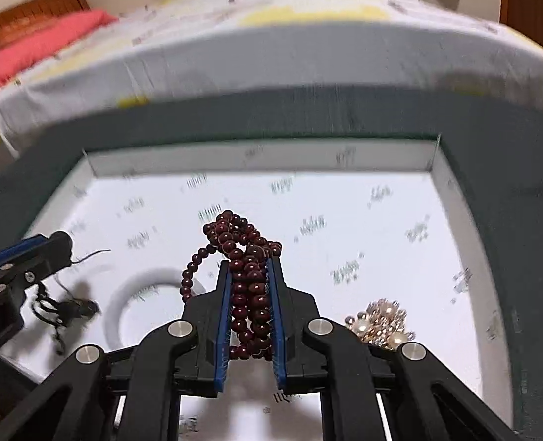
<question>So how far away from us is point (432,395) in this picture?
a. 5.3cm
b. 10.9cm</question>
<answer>a</answer>
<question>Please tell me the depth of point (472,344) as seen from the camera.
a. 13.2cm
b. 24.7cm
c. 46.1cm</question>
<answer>a</answer>
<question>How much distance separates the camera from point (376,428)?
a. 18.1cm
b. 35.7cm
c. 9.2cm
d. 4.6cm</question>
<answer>d</answer>
